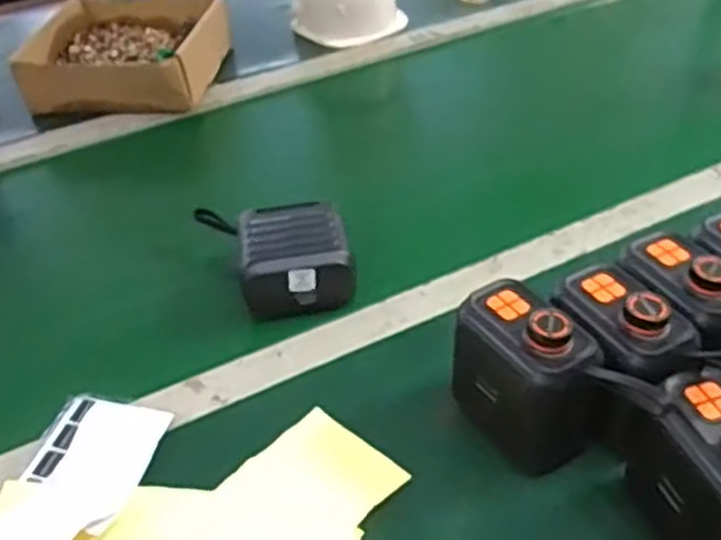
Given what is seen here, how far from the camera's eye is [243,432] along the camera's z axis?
51.4 centimetres

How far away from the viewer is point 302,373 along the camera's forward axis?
557 millimetres

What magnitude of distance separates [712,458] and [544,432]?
12.0 cm

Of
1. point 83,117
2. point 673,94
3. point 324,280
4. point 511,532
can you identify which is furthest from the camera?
point 673,94

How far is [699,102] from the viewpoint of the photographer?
1278mm

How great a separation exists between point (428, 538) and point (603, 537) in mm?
101

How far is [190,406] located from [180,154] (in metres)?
0.405

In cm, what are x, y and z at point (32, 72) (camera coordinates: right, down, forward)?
(-36.9, -22.2, 85.3)

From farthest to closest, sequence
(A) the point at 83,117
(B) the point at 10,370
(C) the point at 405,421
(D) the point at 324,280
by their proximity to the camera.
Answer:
(A) the point at 83,117 → (B) the point at 10,370 → (D) the point at 324,280 → (C) the point at 405,421

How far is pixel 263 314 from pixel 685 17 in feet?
3.112

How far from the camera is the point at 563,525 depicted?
44.9 cm

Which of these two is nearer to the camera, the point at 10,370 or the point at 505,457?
the point at 505,457

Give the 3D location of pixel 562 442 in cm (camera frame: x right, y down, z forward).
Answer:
(12.8, 10.9, 48.1)

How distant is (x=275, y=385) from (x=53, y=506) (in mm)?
165

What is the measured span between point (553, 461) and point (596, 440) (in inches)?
1.18

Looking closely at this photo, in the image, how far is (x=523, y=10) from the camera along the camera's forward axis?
1043 millimetres

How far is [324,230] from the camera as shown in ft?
1.990

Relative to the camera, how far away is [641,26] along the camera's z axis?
3.901ft

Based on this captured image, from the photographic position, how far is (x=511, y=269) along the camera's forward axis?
62.5cm

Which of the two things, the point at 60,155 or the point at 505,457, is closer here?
the point at 505,457

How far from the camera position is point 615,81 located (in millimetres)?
1231

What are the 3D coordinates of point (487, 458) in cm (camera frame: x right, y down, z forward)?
(8.2, 12.1, 48.6)

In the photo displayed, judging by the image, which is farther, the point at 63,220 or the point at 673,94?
the point at 673,94
